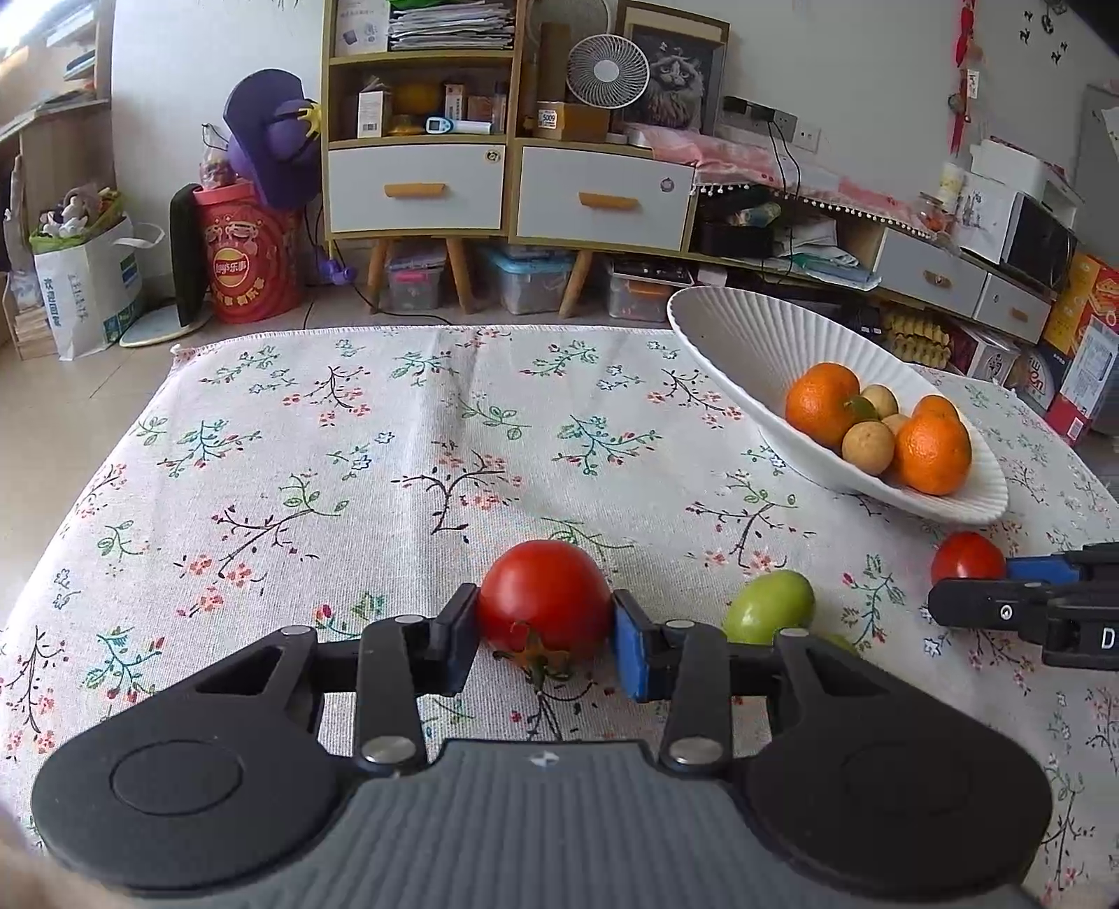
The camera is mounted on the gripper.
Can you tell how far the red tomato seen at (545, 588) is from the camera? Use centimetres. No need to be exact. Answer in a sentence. The red tomato seen at (545, 588) appears at a camera distance of 13 centimetres.
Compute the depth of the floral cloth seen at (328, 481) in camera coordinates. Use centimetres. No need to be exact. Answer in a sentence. From where the picture was taken, the floral cloth seen at (328, 481) is about 21 centimetres away.
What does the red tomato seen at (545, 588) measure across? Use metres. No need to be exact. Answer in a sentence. Width-wise, the red tomato seen at (545, 588) comes in at 0.04 metres.
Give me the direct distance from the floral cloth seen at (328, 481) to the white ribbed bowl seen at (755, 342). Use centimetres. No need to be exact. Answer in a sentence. A straight line from the floral cloth seen at (328, 481) to the white ribbed bowl seen at (755, 342) would be 24 centimetres long.
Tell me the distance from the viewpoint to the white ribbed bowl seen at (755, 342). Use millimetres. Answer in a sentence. From the lens, the white ribbed bowl seen at (755, 342) is about 284 millimetres away.
